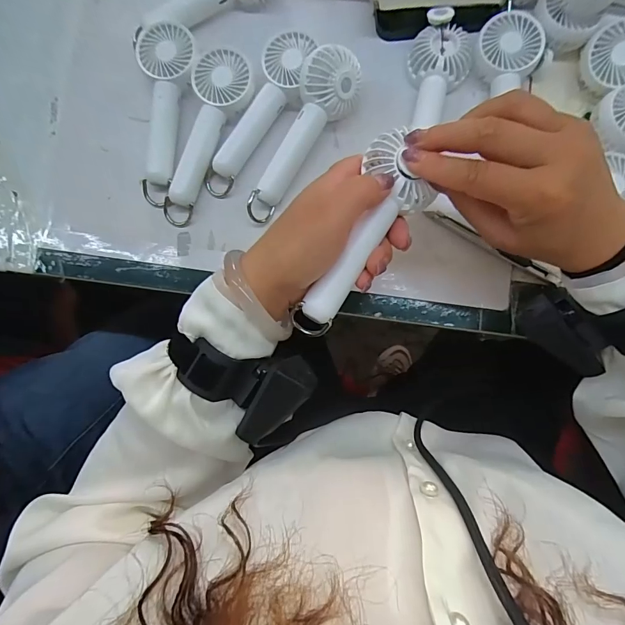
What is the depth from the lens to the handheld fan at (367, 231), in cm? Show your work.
Opposite edges: (416, 176), (294, 325)
Actual size parallel to the image plane ≈ 13.2 cm
Apparent size = sqrt((416 - 294)^2 + (325 - 176)^2) = 193 px
Focal length ≈ 390 px
Depth = focal length * actual size / apparent size = 390 * 13.2 / 193 = 26.7 cm
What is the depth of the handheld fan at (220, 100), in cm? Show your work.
Opposite edges: (244, 56), (165, 217)
Actual size parallel to the image plane ≈ 17.0 cm
Apparent size = sqrt((244 - 165)^2 + (217 - 56)^2) = 179 px
Depth = focal length * actual size / apparent size = 390 * 17.0 / 179 = 37.0 cm
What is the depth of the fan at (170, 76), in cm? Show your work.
Opposite edges: (151, 24), (162, 208)
Actual size parallel to the image plane ≈ 17.6 cm
Apparent size = sqrt((162 - 151)^2 + (208 - 24)^2) = 184 px
Depth = focal length * actual size / apparent size = 390 * 17.6 / 184 = 37.3 cm
